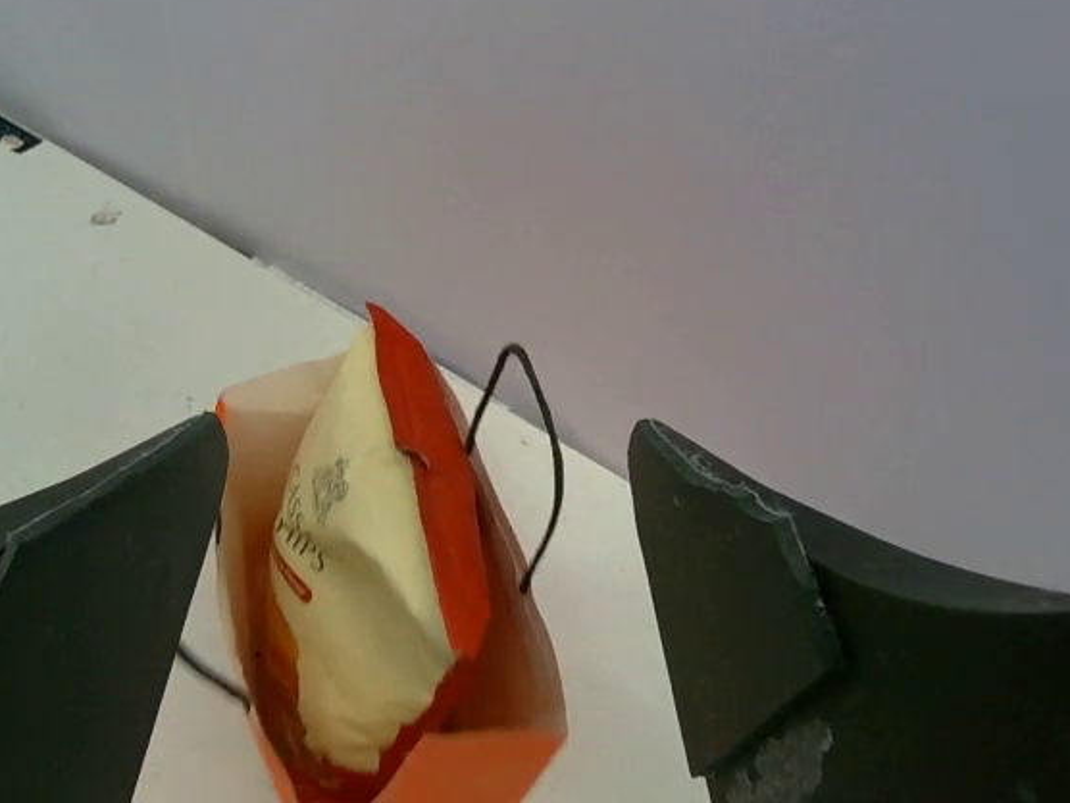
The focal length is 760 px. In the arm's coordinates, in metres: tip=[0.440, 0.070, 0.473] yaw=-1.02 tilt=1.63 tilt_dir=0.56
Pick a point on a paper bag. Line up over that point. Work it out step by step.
Paper bag: pixel (507, 736)
Going straight down, the gripper lands at: (369, 740)
Error right in the image ≈ 0.051 m
Error up in the image ≈ -0.003 m
Image right, in the arm's axes = (cos(yaw), sin(yaw)) = (cos(-1.02), sin(-1.02)) = (0.523, -0.852)
Image up, in the arm's axes = (-sin(yaw), cos(yaw)) = (0.852, 0.523)
Move = error right × image right + error up × image up = 0.051 × (0.523, -0.852) + (-0.003) × (0.852, 0.523) = (0.024, -0.045) m
Target = tip + move = (0.440, 0.070) + (0.024, -0.045) = (0.464, 0.025) m
Length of the move = √(0.024² + (-0.045)²) = 0.051 m
Lined up already (within 0.02 m)? 0.051 ≥ 0.02, so no
